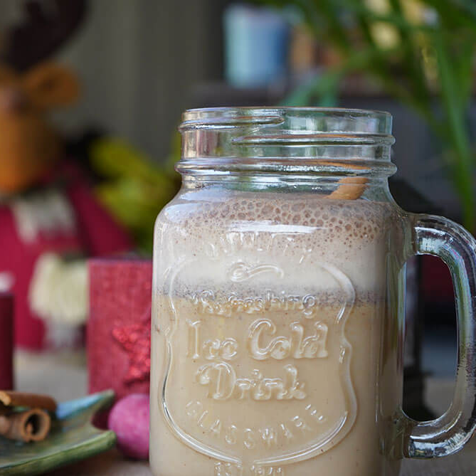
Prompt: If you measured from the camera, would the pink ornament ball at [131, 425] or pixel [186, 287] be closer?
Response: Pixel [186, 287].

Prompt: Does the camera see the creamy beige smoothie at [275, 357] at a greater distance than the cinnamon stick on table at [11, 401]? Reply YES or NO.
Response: NO.

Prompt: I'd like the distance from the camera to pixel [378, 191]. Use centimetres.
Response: About 39.7 cm.

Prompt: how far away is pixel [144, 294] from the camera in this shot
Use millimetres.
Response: About 479 mm.

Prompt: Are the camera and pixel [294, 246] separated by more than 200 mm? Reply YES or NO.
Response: YES.

